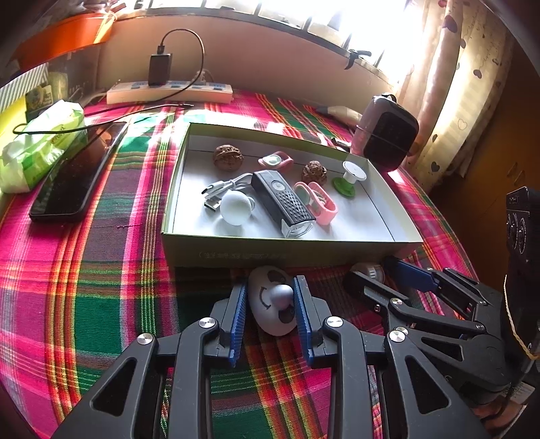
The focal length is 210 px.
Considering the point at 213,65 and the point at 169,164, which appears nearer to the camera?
the point at 169,164

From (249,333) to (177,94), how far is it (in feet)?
1.269

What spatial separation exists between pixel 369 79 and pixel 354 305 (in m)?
0.693

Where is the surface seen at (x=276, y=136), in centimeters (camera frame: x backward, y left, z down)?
(-21.5, -0.7, -10.4)

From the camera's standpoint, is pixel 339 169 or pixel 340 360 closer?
pixel 340 360

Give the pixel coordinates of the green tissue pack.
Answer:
[40,142]

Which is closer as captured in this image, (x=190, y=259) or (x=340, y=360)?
(x=340, y=360)

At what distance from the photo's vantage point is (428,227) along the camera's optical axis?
290 millimetres

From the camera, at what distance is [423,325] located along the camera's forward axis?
8.1 cm

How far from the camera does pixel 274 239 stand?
0.118 m

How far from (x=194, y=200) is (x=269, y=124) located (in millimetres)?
224

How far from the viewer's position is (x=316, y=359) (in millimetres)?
64

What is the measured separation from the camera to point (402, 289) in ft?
0.580

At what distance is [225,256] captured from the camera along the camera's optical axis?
4.82 inches

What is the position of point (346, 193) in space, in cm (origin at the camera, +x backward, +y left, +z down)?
(-24.0, -9.4, -4.4)

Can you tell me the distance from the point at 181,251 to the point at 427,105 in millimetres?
625

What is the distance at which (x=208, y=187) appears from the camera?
0.152 meters

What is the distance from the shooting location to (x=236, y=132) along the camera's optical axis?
203 mm
